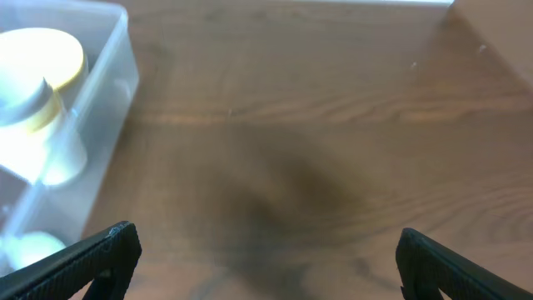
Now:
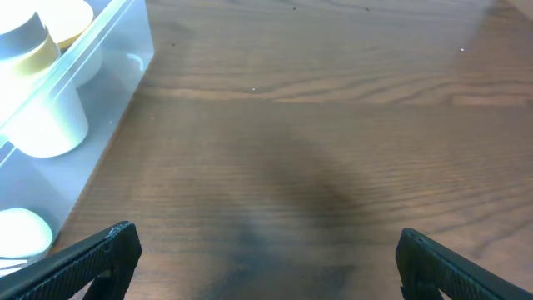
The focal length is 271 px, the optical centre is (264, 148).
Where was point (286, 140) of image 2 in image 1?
[260, 160]
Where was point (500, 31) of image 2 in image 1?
[448, 46]
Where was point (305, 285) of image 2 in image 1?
[275, 283]
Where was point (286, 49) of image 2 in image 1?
[259, 70]
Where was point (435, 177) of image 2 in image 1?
[383, 188]
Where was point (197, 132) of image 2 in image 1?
[183, 155]
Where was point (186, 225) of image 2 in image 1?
[178, 240]
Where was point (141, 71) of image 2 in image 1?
[128, 98]
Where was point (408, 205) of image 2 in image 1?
[359, 213]
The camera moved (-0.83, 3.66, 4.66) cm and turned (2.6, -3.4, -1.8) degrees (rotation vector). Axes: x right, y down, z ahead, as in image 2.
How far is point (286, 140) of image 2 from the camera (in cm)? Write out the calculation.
Match in image 1: (260, 160)
Lens distortion: small
Corrected for the turn = (260, 160) rotated by (-2.6, 3.4, 1.8) degrees = (276, 172)
Parallax in y = 172 − 140 = 32 px
Pixels from centre = 172 − 148 = 24 px
Depth = (focal length × move down − pixels from centre × move ahead) / parallax = (271 × 3.66 − 24 × 4.66) / 32 = (991.86 − 111.84) / 32 = 880.02 / 32 = 27.5 cm
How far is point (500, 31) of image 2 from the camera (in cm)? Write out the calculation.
Match in image 1: (448, 46)
Lens distortion: small
Corrected for the turn = (448, 46) rotated by (-2.6, 3.4, 1.8) degrees = (472, 62)
Parallax in y = 62 − 31 = 31 px
Pixels from centre = 62 − 148 = -86 px
Depth = (focal length × move down − pixels from centre × move ahead) / parallax = (271 × 3.66 − (-86) × 4.66) / 31 = (991.86 − (-400.76)) / 31 = 1392.62 / 31 = 44.9 cm
